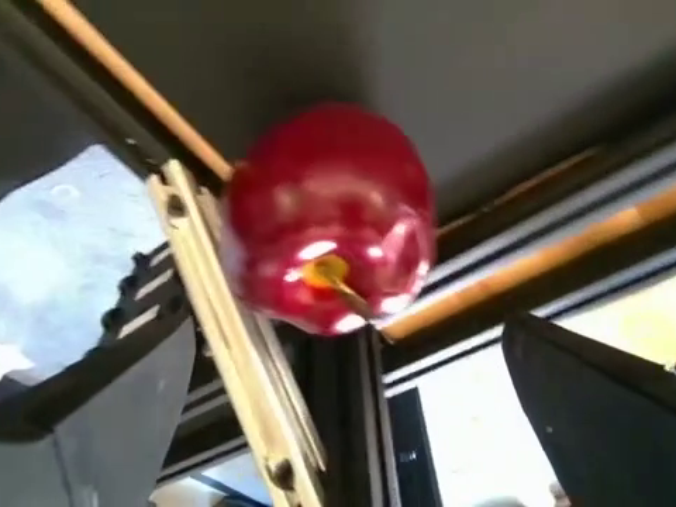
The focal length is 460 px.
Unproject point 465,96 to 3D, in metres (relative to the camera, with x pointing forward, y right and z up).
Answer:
(0.187, 0.051, 0.063)

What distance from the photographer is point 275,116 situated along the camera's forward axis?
0.19 m

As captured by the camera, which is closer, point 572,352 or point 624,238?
point 572,352

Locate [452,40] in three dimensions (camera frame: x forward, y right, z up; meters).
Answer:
(0.173, 0.043, 0.080)

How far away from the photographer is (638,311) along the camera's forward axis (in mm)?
251

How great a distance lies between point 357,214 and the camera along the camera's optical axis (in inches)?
4.77

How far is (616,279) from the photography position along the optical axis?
232 millimetres

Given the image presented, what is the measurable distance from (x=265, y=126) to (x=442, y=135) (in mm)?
76

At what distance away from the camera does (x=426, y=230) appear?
135 mm

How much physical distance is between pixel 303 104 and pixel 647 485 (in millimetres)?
163

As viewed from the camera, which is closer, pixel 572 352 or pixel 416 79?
pixel 572 352

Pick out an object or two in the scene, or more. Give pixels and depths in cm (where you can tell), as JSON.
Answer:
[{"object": "wooden edge rail", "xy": [202, 282]}, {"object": "red apple", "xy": [331, 218], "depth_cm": 12.0}]

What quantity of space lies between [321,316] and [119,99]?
0.13m

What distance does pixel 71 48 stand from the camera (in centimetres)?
17.1

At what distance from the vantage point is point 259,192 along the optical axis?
12.8cm

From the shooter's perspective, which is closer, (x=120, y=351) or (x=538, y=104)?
(x=120, y=351)

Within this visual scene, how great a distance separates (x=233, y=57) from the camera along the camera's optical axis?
175 millimetres
